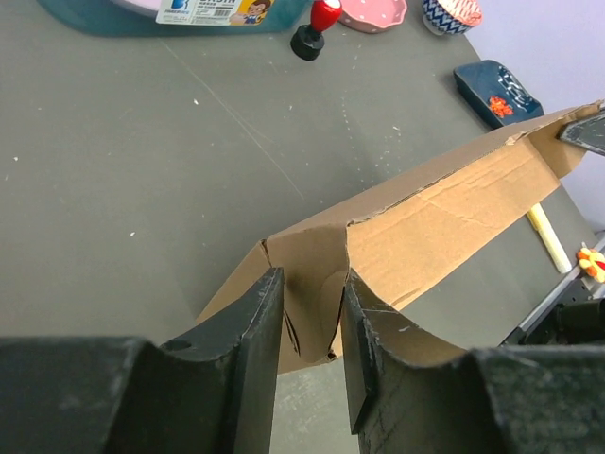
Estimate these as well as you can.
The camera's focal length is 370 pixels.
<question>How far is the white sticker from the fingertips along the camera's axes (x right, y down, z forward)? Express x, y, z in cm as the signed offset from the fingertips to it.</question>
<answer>[-10.0, -24.4, 23.7]</answer>
